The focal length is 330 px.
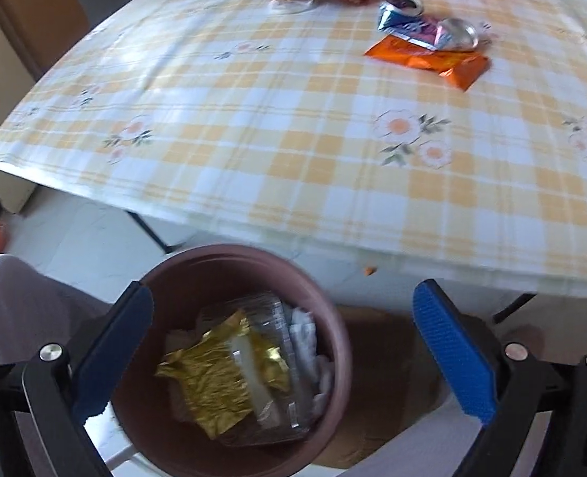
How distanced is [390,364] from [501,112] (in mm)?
462

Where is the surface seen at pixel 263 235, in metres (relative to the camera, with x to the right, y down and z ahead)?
(-0.021, -0.002, 0.227)

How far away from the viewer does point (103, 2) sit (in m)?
1.08

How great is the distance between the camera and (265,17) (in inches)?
15.09

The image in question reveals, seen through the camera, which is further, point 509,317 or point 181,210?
point 509,317

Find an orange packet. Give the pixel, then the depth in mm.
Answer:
(429, 59), 264 mm

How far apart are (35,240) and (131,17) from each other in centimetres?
88.9

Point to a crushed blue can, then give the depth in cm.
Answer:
(415, 25), 29.6 cm

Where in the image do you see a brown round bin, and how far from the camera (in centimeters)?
(336, 321), 29.5 centimeters

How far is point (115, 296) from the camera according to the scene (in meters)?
0.78

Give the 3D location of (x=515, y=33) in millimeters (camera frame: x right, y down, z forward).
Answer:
(297, -252, 286)

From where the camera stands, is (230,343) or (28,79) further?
(28,79)

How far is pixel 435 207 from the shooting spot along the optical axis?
20.6 centimetres

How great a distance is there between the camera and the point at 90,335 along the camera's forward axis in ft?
0.24

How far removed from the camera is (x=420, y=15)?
297 mm

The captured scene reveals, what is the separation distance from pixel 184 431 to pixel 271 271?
0.22 metres

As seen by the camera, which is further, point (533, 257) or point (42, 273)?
point (42, 273)

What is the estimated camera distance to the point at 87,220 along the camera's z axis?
0.93 m

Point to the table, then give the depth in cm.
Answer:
(283,130), 26.3 cm

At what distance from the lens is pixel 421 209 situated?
0.21 meters

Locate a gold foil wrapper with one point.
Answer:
(214,376)

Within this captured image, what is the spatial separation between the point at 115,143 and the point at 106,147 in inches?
0.48

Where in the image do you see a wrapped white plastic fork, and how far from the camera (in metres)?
[259, 395], 0.336 metres
